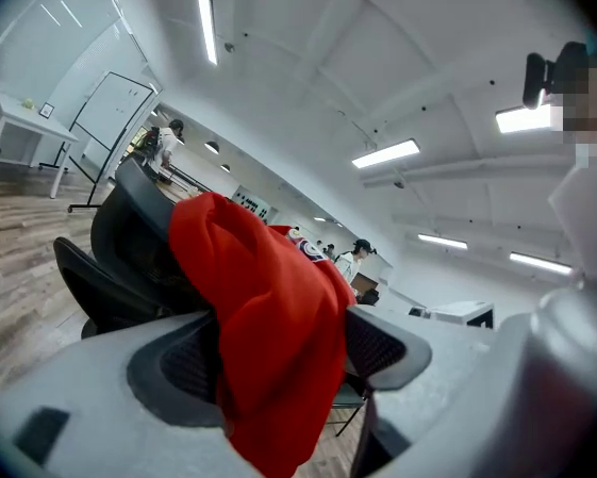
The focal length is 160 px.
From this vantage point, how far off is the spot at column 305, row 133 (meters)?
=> 3.57
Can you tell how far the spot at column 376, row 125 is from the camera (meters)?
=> 2.54
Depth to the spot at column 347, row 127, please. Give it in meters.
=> 2.99
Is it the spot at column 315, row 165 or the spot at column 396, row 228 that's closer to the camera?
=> spot at column 315, row 165
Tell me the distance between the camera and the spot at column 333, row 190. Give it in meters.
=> 4.13
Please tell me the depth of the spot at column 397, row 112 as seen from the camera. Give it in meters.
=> 2.04
